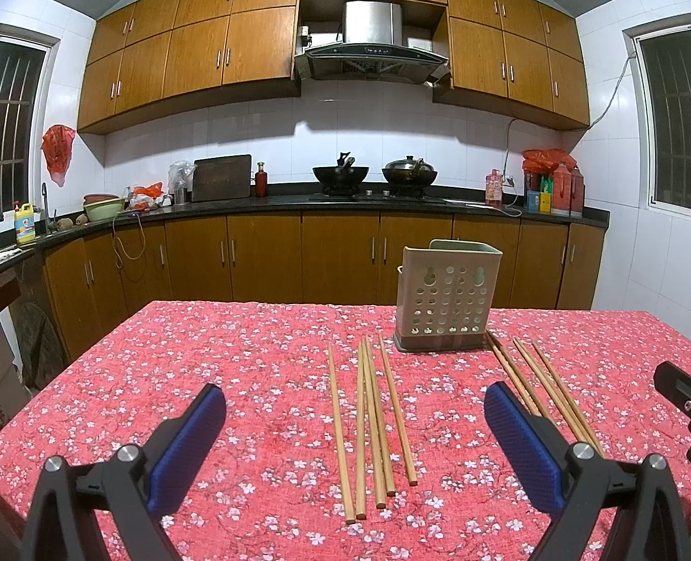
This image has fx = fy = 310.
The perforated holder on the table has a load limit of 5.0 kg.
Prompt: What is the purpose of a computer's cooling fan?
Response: It moves air to carry heat away from the computer's components.

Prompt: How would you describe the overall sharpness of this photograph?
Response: Generally sharp and clear

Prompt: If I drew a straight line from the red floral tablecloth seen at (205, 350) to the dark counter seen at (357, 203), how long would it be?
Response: 118 cm

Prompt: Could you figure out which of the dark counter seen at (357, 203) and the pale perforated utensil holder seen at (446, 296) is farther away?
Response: the dark counter

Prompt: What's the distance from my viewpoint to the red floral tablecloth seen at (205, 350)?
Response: 40 cm

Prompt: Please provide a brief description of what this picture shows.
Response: Robot grippers are positioned above a floral-covered table holding wooden sticks and a perforated holder, with a kitchen of wooden cabinets in the background.

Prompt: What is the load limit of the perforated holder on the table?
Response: 5.0 kg

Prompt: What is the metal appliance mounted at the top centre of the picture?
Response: It is a range hood.

